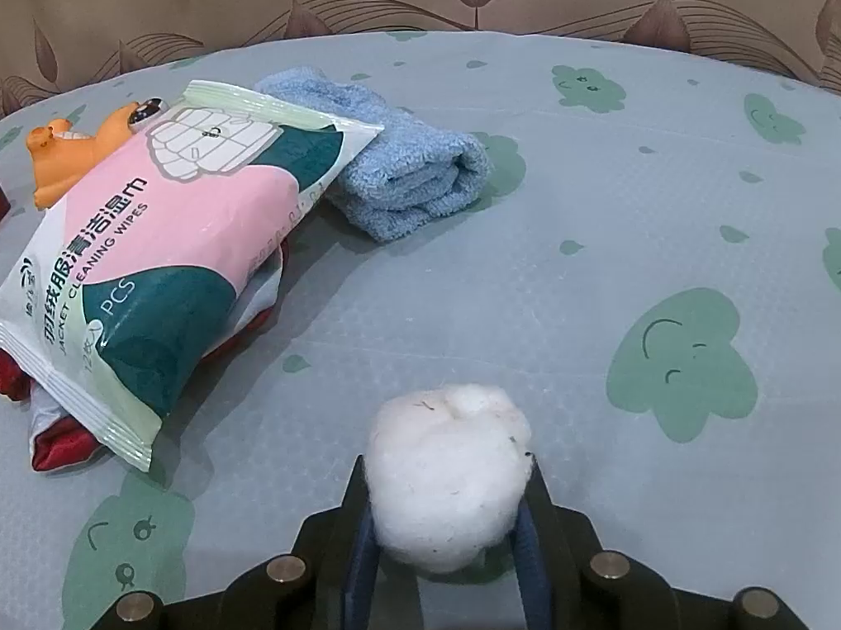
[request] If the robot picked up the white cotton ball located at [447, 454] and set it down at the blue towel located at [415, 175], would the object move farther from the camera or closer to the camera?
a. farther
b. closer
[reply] a
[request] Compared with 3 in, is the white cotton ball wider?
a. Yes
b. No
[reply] b
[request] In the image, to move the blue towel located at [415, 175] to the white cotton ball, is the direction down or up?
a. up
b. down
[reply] b
